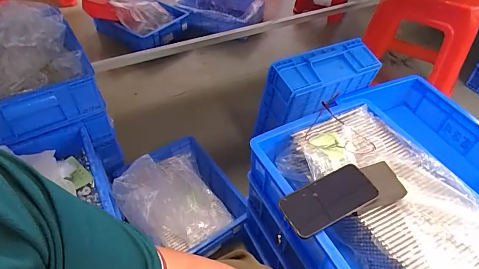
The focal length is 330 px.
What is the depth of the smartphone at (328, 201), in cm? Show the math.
Edge pixels: (288, 222), (367, 178)
Actual span across the line of sight: about 15.1 cm
Span in the image = sqrt((367 - 288)^2 + (222 - 178)^2) = 90 px
Depth = focal length * actual span / span in the image = 330 * 15.1 / 90 = 55.4 cm
